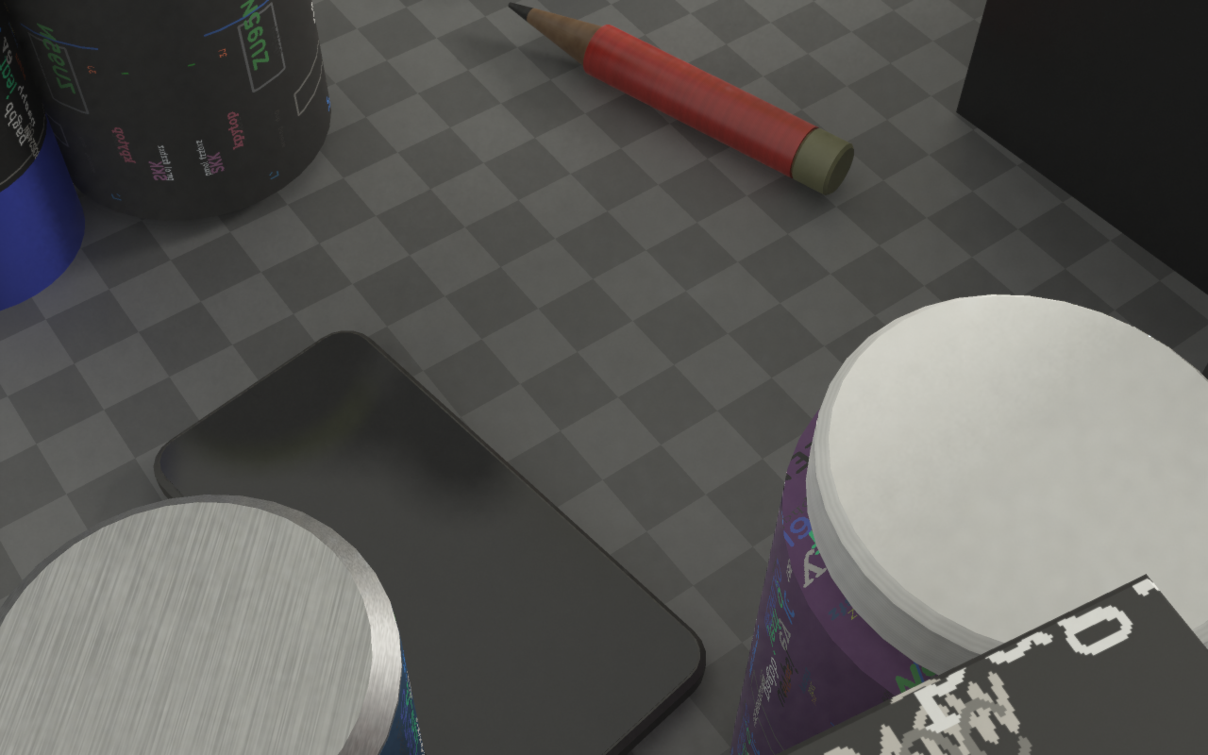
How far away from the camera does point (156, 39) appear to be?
381 millimetres

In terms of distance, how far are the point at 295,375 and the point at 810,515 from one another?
0.196 metres

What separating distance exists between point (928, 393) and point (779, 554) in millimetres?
38

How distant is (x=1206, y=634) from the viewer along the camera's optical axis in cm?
21.7

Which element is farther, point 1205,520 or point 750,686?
point 750,686

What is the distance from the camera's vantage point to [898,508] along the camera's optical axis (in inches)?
8.98

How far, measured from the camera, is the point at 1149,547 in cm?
22.4

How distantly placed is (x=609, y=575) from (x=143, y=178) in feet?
0.584

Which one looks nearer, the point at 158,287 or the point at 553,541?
the point at 553,541

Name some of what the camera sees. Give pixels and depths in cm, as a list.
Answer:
- jar (972, 503): 22.9 cm

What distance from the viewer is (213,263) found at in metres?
0.432

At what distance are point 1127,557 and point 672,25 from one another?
316 mm

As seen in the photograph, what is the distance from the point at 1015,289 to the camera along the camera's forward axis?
1.412ft

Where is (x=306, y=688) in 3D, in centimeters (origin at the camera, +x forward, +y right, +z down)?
(22.0, -4.4, 4.6)

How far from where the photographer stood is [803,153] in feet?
1.450

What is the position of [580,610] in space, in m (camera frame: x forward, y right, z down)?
(0.356, -0.006, 0.056)

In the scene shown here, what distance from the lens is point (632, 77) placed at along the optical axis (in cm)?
46.4

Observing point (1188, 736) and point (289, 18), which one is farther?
point (289, 18)
